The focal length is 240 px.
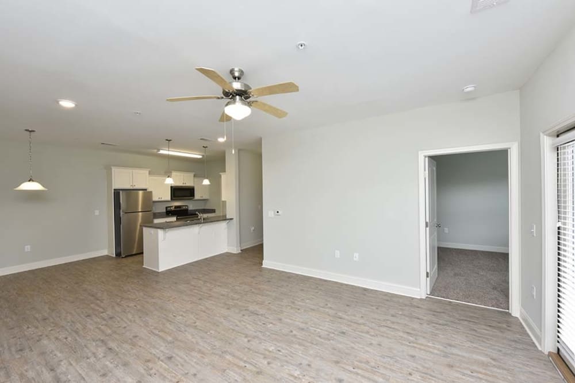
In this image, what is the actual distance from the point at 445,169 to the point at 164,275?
698cm

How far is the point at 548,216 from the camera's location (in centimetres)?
218

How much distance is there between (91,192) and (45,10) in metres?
5.60

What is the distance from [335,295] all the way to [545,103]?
123 inches

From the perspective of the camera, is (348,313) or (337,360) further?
(348,313)

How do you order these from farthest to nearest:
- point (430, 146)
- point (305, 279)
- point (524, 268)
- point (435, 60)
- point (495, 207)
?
point (495, 207)
point (305, 279)
point (430, 146)
point (524, 268)
point (435, 60)

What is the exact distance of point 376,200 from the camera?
375 centimetres

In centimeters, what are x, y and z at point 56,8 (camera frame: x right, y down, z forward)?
(-139, -110, 147)

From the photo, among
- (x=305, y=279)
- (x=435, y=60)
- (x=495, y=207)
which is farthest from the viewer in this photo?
(x=495, y=207)

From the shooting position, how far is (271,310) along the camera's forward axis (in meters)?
3.11

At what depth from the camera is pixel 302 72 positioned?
2293 millimetres

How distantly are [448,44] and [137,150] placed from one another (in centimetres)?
659

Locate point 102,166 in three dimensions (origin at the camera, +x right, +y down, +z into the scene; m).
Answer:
(-4.60, -0.62, 6.09)

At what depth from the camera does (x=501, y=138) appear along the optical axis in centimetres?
291

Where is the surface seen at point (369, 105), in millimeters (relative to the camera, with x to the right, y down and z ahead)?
(1082, -1131, 3229)

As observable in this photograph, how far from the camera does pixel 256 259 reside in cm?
543

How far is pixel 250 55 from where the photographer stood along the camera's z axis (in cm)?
199

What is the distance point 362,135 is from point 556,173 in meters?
2.19

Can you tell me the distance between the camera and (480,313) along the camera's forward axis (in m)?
2.97

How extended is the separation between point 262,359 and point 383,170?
2.88m

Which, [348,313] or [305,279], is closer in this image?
[348,313]

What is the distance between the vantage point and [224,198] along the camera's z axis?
6344 millimetres
